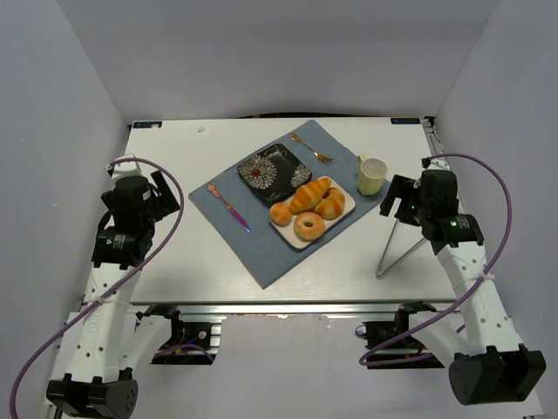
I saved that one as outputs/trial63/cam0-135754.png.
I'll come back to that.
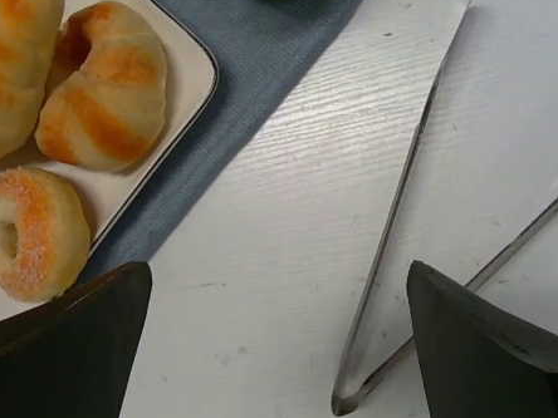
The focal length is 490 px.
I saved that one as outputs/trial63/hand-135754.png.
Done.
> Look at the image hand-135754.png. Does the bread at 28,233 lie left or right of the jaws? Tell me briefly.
My answer: left.
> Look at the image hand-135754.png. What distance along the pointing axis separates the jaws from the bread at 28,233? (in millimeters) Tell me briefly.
Approx. 107mm.
